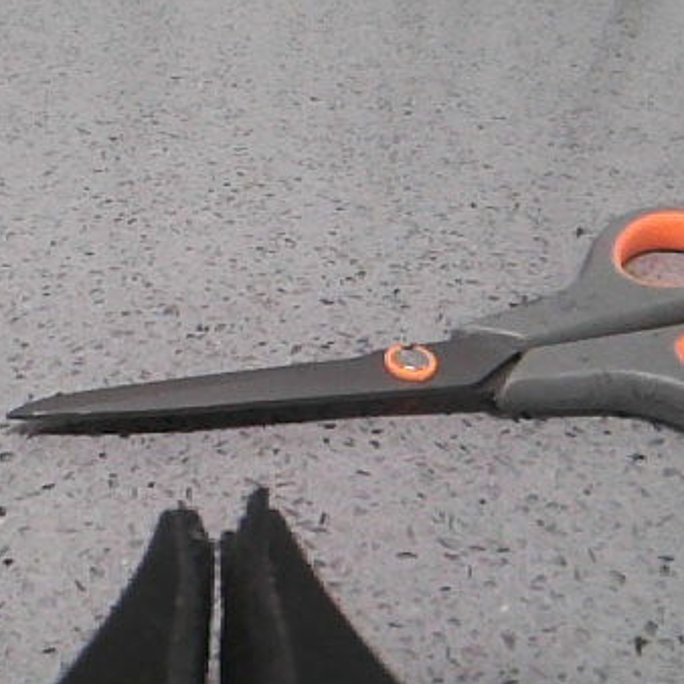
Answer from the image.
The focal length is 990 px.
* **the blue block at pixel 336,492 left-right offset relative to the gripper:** Not in frame.
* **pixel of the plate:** Not in frame.
* **scissors pixel:** 527,365
